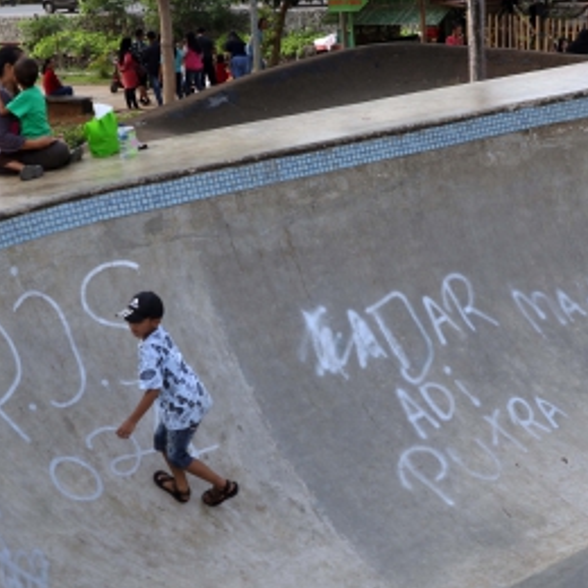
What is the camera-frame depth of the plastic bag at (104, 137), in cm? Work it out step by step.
Edge pixels: (108, 111), (108, 157)
Physical span across the view ≈ 35.4 cm
Span in the image = 157 − 111 = 46 px
Focal length ≈ 1180 px
Distance = focal length × physical span ÷ span in the image = 1180 × 35.4 ÷ 46 = 908.1 cm
